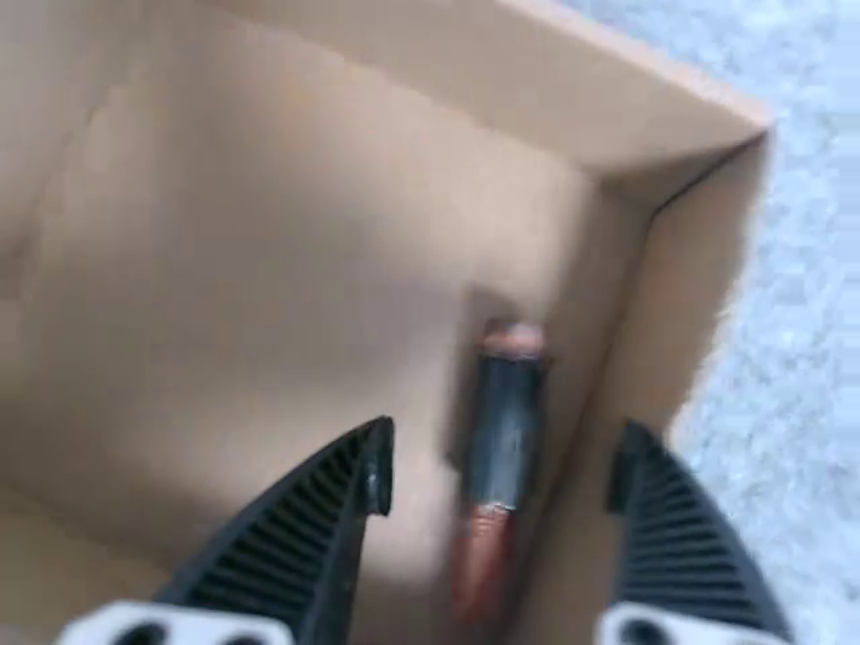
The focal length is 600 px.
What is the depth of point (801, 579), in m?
0.16
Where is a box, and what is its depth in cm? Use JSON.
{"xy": [288, 221], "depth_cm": 16.4}
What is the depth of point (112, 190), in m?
0.16
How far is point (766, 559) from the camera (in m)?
0.16
